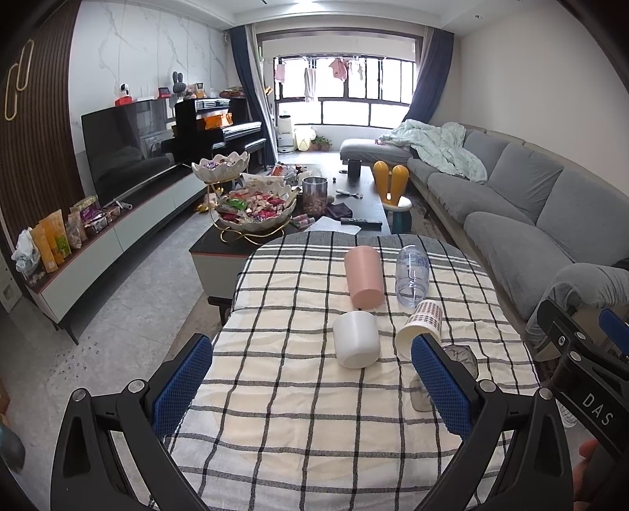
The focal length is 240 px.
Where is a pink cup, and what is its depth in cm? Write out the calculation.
Position in the image: (363, 265)
Opposite edges: (346, 279), (382, 275)
Size in pixels = √((382 - 346)² + (279 - 275)²) = 36 px
Physical size ≈ 6.7 cm
Distance from the camera = focal length · physical size / size in pixels = 240 · 6.7 / 36 = 44.7 cm
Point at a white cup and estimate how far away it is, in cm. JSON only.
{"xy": [357, 337], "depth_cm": 31.7}
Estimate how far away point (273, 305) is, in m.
0.443
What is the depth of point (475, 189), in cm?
134.4
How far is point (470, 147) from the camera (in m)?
1.859
